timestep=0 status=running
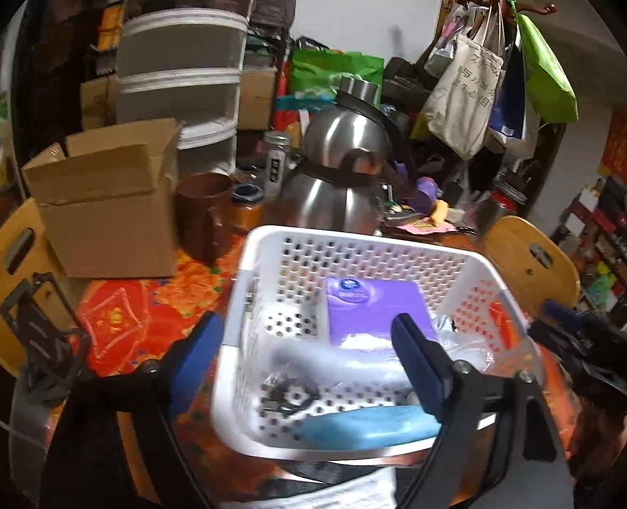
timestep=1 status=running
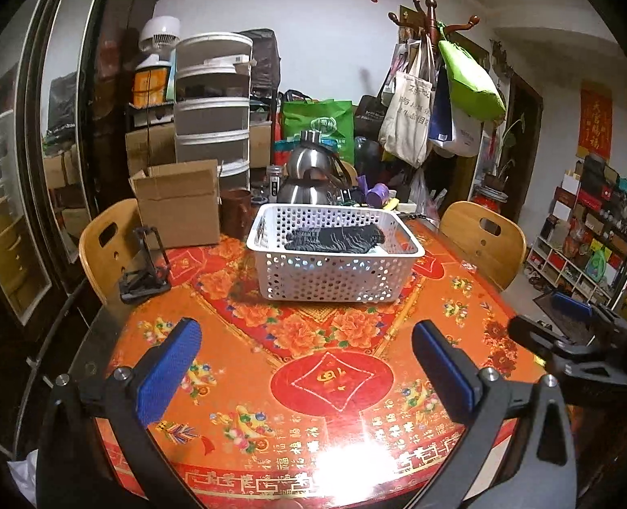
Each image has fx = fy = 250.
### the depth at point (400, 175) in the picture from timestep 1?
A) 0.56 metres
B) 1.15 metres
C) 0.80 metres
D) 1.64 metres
B

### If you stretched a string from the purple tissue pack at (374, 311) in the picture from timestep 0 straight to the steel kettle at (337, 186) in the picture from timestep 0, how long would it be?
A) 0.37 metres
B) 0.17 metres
B

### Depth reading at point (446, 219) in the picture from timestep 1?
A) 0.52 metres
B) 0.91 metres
B

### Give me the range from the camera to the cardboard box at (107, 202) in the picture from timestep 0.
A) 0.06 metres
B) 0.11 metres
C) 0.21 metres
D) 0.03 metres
C

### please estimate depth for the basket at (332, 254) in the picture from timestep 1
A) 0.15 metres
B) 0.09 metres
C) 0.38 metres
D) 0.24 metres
C

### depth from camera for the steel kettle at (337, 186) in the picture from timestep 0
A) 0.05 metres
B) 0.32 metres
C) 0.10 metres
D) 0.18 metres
B

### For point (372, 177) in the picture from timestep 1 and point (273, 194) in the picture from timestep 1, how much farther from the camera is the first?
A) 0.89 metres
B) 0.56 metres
B

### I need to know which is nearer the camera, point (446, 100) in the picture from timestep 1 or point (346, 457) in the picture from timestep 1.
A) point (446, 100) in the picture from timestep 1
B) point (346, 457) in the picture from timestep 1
B

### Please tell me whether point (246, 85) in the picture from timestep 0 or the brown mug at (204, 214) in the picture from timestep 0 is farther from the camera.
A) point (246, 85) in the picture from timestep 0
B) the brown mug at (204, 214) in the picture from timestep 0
A

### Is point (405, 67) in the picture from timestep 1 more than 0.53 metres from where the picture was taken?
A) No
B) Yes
B

